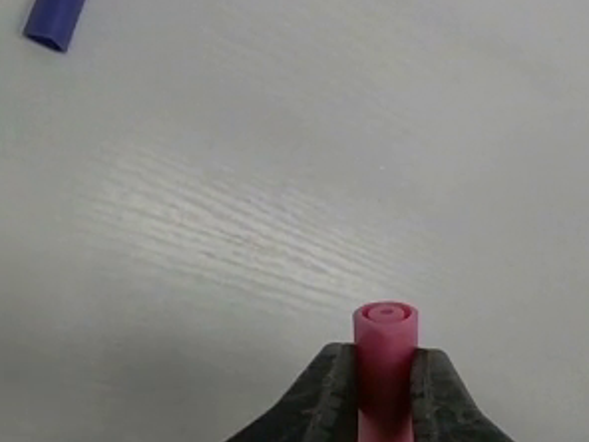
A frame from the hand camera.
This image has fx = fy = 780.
Input: What's the as-the-crow-flies distance from the surface at (391, 102) to the surface at (303, 271)? A rough figure will do.
Output: 3 inches.
Input: What's the as-the-crow-flies distance from the surface at (327, 317) to the surface at (243, 152)? A rough figure will do.
Output: 3 inches.
Input: What's the as-the-crow-flies distance from the surface at (496, 415) to the surface at (468, 305)? A rough figure will do.
Output: 2 inches.
Input: What's the depth to the surface at (468, 305)? A rough figure will do.
Output: 13 inches.
Input: Depth comparison between the surface at (243, 152) and the surface at (530, 235): which is farther?
Output: The surface at (530, 235).
Input: Tell me how far into the scene the surface at (496, 415) sits, measured from the camera. A rough figure will do.
Output: 14 inches.
